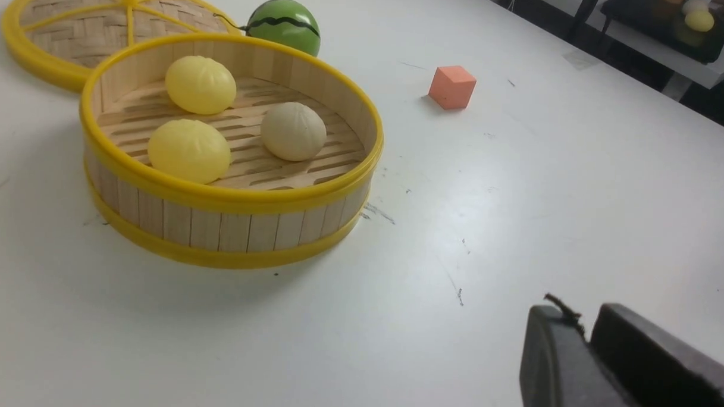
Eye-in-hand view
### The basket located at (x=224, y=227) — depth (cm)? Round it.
Approx. 35 centimeters.

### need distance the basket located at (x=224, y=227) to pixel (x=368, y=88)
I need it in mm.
Approx. 313 millimeters.

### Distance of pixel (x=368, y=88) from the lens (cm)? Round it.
Approx. 61 centimeters.

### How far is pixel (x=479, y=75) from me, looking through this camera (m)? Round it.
Approx. 0.70 meters.

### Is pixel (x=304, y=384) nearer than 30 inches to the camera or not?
Yes.

